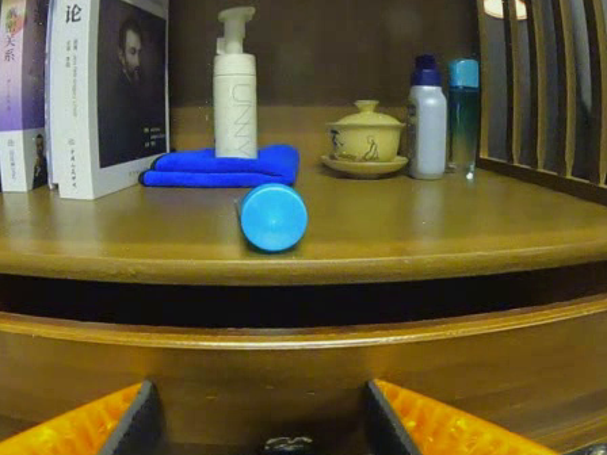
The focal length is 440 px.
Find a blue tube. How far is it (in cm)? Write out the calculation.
Location: (271, 218)
Edge pixels: (239, 218), (308, 218)
Size in pixels = 308 - 239 = 69 px
Real size ≈ 3.4 cm
Depth = focal length × real size / size in pixels = 440 × 3.4 / 69 = 21.7 cm
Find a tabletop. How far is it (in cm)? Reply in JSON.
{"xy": [466, 230], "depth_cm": 25.0}
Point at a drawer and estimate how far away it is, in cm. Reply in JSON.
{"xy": [31, 358], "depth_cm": 14.0}
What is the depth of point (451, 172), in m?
0.461
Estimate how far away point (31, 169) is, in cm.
39.1
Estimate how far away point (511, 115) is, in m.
0.440
